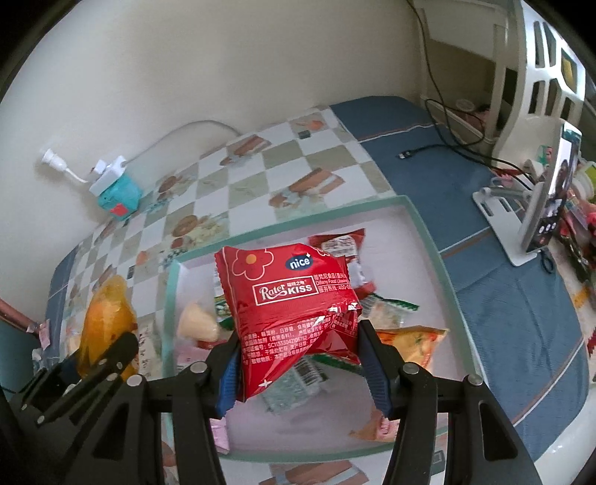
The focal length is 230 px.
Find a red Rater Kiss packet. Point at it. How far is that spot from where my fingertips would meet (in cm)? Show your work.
Where the fingertips would meet: pixel (304, 326), depth ≈ 12.9 cm
Red Rater Kiss packet: pixel (292, 302), depth ≈ 9.6 cm
Ahead = object depth − fingertip depth = 9.6 − 12.9 = -3.3 cm
Right of the fingertips ≈ -0.5 cm
Down from the fingertips ≈ -2.0 cm
Straight-line distance = √(ahead² + right² + down²) = √((-3.3)² + (-0.5)² + (-2.0)²) = 3.9 cm
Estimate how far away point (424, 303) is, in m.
0.19
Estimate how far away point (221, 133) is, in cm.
40.9
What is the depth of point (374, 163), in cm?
29.3
